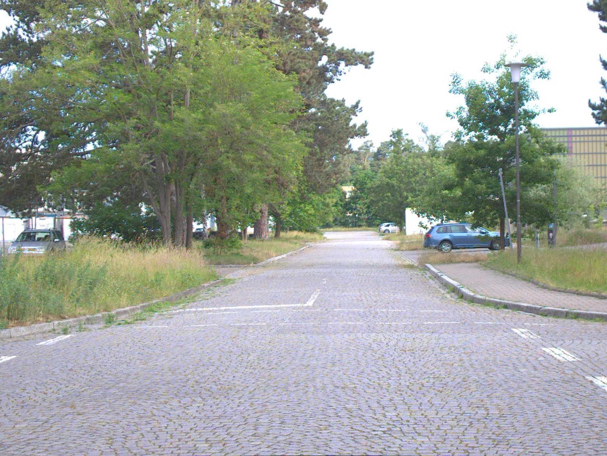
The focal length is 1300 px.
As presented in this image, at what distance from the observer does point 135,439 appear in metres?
9.02

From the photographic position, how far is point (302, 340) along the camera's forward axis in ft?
53.9

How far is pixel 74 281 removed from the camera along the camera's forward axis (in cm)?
2151

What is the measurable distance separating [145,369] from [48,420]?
3.55 m

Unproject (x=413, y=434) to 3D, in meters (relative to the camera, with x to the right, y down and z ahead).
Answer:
(0.77, 1.43, 9.07)

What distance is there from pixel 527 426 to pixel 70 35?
4140 cm

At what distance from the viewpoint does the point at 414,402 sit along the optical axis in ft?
34.9

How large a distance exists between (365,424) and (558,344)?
21.9 feet

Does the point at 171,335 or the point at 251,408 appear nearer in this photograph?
the point at 251,408

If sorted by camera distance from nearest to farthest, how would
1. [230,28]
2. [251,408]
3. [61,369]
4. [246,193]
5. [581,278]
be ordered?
[251,408]
[61,369]
[581,278]
[246,193]
[230,28]

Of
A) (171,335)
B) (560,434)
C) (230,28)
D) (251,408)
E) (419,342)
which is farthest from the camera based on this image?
(230,28)

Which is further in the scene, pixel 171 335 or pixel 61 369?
pixel 171 335

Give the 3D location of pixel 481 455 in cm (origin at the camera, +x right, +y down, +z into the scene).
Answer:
(111, 140, 809)

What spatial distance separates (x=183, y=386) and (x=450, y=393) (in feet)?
8.22

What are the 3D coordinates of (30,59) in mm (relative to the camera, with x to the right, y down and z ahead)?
(-12296, -7503, 58669)

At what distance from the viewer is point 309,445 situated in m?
8.59

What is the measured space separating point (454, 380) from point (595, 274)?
47.0 ft

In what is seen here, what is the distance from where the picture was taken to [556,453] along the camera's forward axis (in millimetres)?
8216

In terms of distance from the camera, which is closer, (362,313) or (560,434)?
(560,434)

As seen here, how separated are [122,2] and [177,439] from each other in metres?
40.3

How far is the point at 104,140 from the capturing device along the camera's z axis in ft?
193

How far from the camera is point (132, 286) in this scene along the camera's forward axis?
2387 centimetres

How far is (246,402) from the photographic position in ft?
35.0
